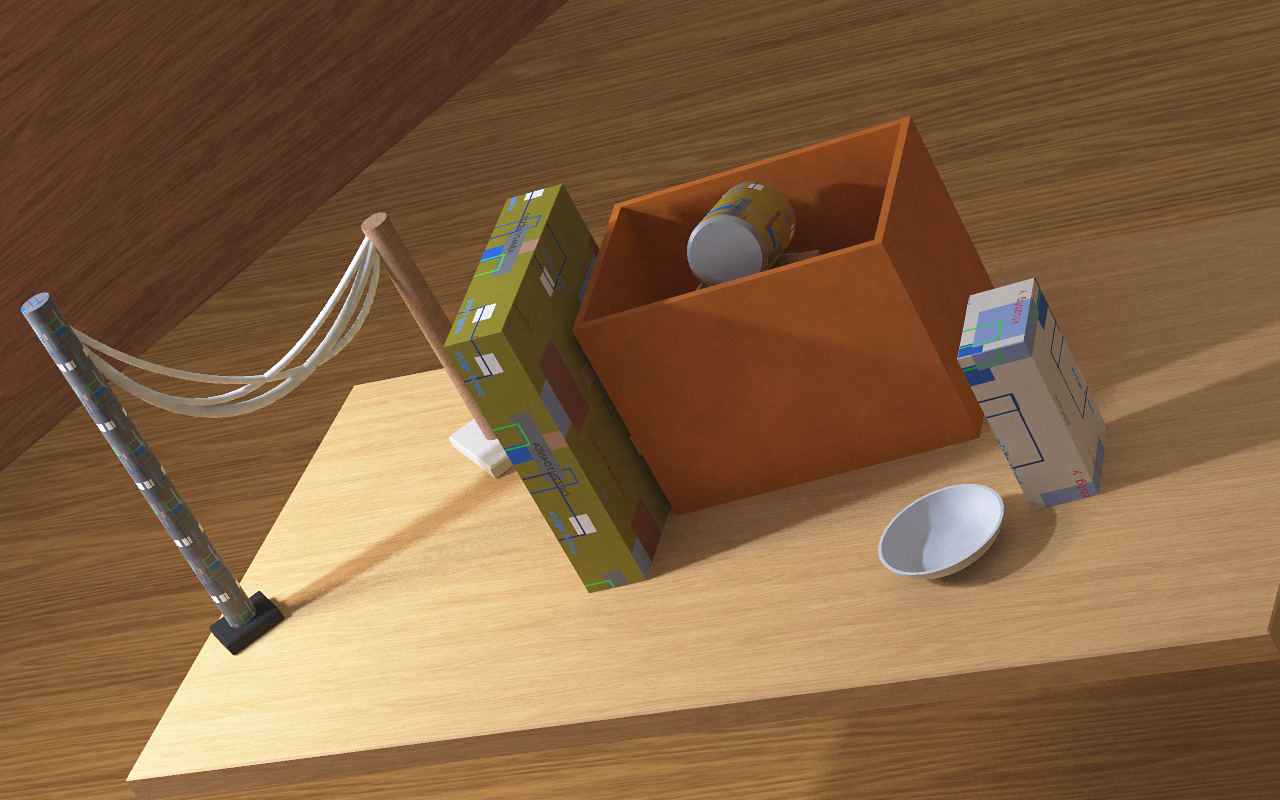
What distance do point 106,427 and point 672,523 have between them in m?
0.53

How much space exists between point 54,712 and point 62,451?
71.4 centimetres

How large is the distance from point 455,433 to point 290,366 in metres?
1.84

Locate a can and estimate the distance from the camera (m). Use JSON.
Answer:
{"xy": [741, 234], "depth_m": 3.077}

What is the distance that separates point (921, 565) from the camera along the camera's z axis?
9.750 ft

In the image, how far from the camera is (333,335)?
3331 millimetres

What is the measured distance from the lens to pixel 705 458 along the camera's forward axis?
316.4 cm

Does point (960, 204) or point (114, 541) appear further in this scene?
point (114, 541)

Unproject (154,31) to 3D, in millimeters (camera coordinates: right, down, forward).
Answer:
(-756, -573, 5459)

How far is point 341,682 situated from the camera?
324.1cm

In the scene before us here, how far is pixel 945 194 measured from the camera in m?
3.17

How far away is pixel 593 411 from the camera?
123.16 inches

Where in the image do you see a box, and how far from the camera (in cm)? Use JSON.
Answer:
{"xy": [556, 391], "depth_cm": 307.2}

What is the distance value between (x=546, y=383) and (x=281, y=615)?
1.526ft

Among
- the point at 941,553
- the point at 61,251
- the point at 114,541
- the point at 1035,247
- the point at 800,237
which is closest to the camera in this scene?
the point at 941,553

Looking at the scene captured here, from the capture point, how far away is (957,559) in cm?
295.5

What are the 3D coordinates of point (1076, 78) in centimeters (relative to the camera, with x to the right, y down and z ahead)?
(61.2, -45.1, 492.0)

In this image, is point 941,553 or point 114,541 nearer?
point 941,553

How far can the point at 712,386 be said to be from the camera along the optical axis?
3.11m
